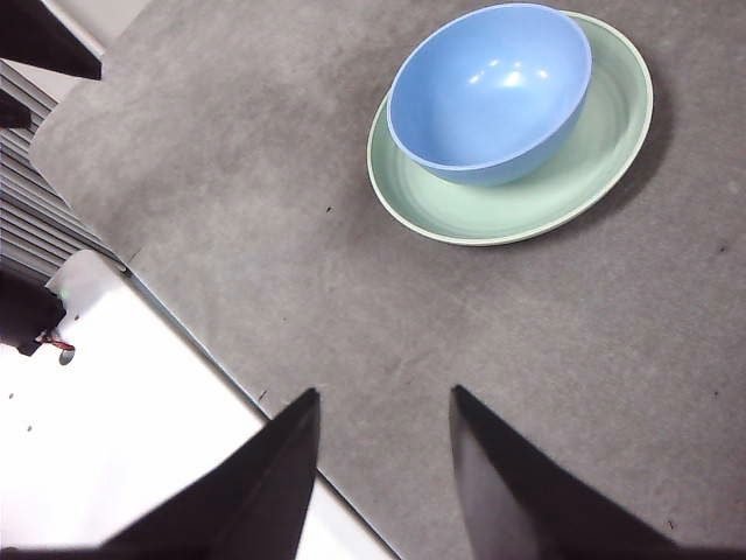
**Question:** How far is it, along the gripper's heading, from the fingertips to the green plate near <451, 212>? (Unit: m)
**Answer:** About 0.271 m.

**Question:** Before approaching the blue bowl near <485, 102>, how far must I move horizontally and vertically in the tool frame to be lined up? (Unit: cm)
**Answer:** 7.8 cm right, 5.2 cm up.

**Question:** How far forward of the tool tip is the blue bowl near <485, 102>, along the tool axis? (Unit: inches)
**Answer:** About 12.5 in.

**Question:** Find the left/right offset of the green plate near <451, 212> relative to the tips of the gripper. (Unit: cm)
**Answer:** 5.0 cm right.

